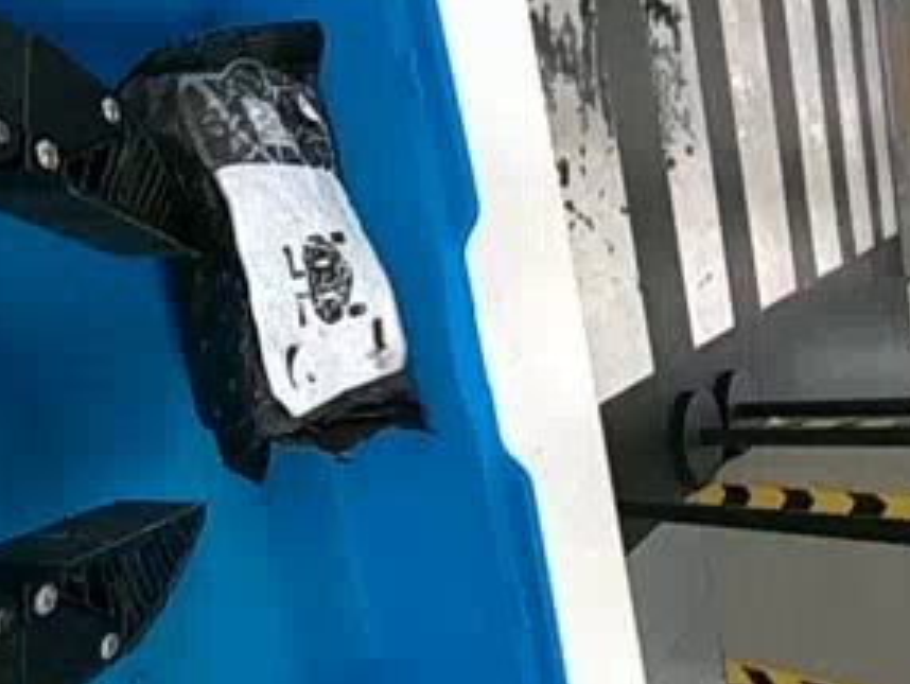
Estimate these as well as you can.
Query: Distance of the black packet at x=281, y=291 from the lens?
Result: 20.0 cm.
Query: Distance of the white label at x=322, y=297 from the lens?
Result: 21.0 cm.
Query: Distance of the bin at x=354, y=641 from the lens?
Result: 27.0 cm.
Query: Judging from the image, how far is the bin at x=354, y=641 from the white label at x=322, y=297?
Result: 14.2 cm.
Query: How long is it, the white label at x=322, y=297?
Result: 7.0 cm.
